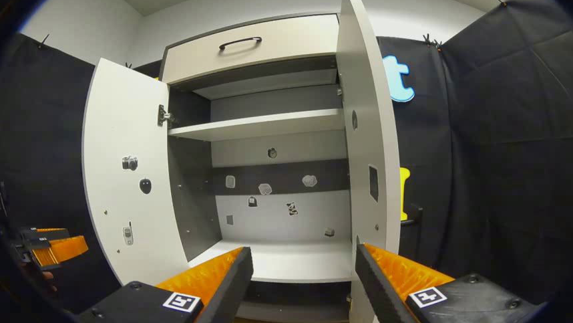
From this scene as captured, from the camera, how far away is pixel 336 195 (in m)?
0.567

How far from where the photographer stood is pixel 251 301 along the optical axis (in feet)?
1.582

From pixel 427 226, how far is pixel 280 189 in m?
0.548

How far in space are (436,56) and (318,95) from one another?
0.526 metres

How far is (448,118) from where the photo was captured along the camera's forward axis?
51.2 cm

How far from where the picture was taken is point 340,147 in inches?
21.54

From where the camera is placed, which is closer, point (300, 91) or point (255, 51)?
point (255, 51)

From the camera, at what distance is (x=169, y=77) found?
0.401 metres

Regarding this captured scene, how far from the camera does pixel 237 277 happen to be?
0.099 metres

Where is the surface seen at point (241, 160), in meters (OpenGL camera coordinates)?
(-0.138, 0.005, -0.611)

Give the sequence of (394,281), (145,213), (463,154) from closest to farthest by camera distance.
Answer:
(394,281), (145,213), (463,154)

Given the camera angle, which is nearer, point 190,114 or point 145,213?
point 145,213

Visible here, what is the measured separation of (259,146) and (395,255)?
52.8 centimetres

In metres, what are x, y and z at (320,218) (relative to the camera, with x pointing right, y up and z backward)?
(0.102, -0.195, -0.585)

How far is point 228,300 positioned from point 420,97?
0.730m

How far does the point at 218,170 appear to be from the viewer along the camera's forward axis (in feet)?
2.065

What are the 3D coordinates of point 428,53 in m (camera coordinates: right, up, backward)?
(0.517, 0.464, -0.483)

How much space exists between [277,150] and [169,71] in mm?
406

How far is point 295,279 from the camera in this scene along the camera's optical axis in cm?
40.0

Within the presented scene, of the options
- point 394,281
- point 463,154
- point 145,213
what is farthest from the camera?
point 463,154

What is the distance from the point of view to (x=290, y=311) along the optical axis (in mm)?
431

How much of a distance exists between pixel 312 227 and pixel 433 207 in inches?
17.20

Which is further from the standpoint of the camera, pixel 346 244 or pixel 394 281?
pixel 346 244
